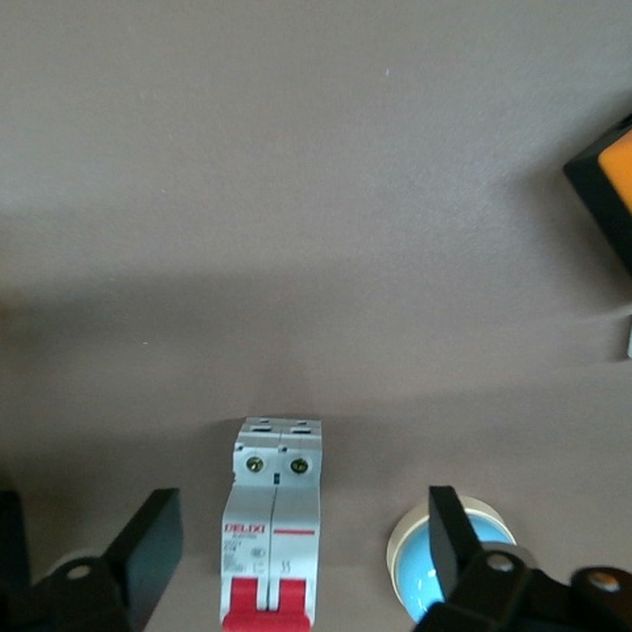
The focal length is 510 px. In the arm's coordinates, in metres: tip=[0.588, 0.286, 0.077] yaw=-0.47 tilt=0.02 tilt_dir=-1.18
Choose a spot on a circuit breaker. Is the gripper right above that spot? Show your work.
Circuit breaker: at (273, 524)
Going straight down, the gripper lands at: (308, 453)
Offset right in the picture ≈ -0.012 m
Offset up in the picture ≈ -0.016 m
Picture right, in the arm's axes = (cos(yaw), sin(yaw)) = (cos(-0.47), sin(-0.47)) = (0.892, -0.453)
Picture up, in the arm's axes = (-sin(yaw), cos(yaw)) = (0.453, 0.892)
Move = offset right × picture right + offset up × picture up = -0.012 × (0.892, -0.453) + (-0.016) × (0.453, 0.892) = (-0.018, -0.009) m
Target = tip + move = (0.588, 0.286) + (-0.018, -0.009) = (0.570, 0.277) m
Length of the move = √((-0.018)² + (-0.009)²) = 0.02012 m
Lined up (within 0.02 m)? 0.02012 ≥ 0.02, so no
